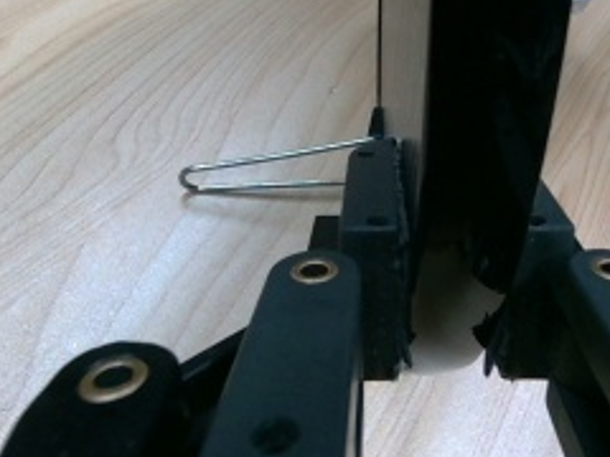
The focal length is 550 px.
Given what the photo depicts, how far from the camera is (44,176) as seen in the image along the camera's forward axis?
0.692ft

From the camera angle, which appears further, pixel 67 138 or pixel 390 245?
pixel 67 138

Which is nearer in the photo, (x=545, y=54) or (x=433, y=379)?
(x=545, y=54)

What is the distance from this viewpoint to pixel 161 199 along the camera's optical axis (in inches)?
8.29

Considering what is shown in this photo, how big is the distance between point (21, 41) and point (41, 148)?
6.0cm

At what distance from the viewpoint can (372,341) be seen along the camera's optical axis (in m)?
0.088

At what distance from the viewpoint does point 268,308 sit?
2.84 inches

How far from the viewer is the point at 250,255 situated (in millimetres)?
201

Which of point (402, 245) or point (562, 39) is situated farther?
point (402, 245)

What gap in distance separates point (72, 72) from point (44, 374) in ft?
0.415

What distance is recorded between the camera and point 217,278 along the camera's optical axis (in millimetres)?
195

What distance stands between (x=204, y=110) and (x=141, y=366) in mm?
183

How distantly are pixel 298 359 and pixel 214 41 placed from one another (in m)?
0.224

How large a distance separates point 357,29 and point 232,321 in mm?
167

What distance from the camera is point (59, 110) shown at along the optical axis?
0.749ft

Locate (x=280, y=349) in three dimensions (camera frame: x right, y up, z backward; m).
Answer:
(-0.002, -0.014, -0.065)

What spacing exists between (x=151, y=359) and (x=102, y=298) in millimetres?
129

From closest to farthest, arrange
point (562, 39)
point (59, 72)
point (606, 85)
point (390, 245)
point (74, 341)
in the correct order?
point (562, 39) < point (390, 245) < point (74, 341) < point (59, 72) < point (606, 85)

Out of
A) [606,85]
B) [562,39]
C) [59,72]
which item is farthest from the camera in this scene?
[606,85]

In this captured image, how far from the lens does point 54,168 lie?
21.3cm

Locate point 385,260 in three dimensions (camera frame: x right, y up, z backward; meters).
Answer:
(0.012, -0.005, -0.083)

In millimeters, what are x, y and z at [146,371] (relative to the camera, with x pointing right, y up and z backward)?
(-17, -16, -66)

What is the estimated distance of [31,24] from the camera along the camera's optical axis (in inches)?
9.95
